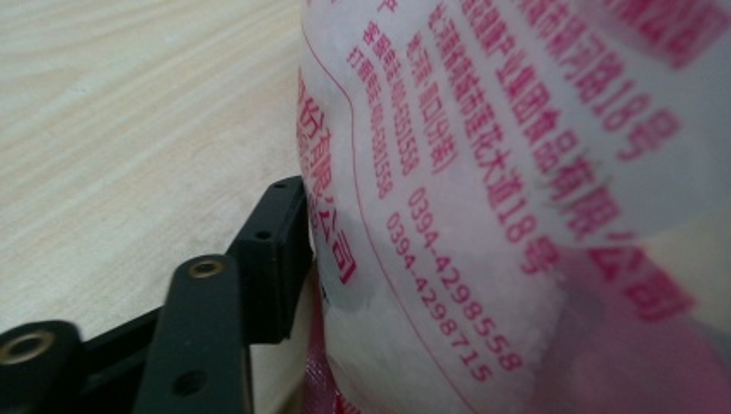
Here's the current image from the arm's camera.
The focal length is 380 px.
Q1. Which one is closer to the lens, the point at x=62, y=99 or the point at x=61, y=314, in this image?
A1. The point at x=61, y=314.

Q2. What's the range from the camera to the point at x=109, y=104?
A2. 13.4 cm.

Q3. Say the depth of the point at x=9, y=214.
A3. 10.8 cm.

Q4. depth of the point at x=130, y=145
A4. 12.6 cm.

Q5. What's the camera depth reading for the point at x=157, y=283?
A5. 10.5 cm.

